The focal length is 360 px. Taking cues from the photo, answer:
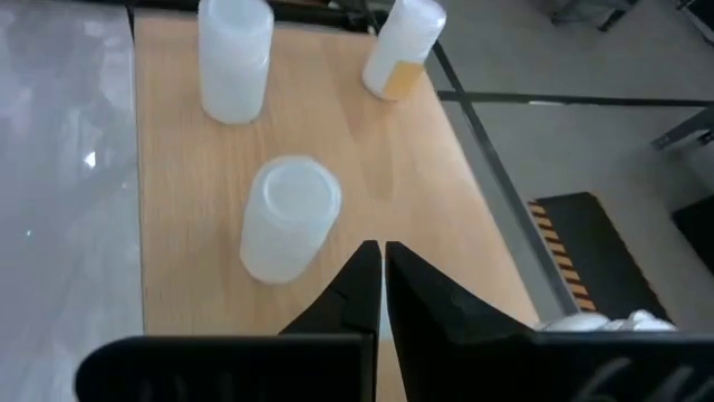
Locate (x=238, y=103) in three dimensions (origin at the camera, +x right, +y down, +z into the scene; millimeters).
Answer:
(-61, -51, 189)

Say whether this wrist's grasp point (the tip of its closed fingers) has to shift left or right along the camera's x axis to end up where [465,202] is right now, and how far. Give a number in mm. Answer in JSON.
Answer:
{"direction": "right", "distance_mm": 59}

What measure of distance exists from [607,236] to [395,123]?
1947mm

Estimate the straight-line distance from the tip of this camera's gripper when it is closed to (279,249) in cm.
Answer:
4.7

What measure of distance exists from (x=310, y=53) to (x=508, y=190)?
1622 millimetres

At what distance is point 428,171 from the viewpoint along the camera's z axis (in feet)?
0.763

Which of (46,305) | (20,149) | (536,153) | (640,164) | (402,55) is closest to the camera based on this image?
(402,55)

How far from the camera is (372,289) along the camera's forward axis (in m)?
0.074

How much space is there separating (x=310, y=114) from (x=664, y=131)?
312.0cm

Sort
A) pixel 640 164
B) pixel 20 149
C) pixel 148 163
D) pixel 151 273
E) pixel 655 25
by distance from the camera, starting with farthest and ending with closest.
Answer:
1. pixel 655 25
2. pixel 640 164
3. pixel 20 149
4. pixel 148 163
5. pixel 151 273

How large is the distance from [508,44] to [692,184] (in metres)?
1.433

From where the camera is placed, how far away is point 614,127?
226.3 centimetres

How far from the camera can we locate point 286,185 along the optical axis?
0.126 metres

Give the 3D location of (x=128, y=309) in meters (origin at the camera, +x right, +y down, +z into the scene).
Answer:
(-0.169, 0.081, 0.269)

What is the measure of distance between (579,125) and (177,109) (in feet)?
8.064

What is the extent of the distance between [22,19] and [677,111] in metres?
3.593

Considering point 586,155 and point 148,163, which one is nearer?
point 148,163

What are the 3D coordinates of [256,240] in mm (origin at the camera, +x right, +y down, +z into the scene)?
(-37, 15, 136)

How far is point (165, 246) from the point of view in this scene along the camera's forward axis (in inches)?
6.27

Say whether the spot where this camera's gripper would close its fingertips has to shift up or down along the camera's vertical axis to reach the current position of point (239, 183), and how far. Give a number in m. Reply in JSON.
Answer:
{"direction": "up", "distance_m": 0.027}

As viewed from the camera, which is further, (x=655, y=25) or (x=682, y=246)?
(x=655, y=25)

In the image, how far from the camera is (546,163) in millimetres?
1879

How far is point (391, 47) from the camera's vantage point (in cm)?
22.3

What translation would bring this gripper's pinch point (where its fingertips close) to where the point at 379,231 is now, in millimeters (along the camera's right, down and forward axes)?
(3, -2, 91)

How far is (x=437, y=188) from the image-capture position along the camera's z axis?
0.748 ft

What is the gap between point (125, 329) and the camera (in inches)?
10.33

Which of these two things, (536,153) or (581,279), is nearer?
(581,279)
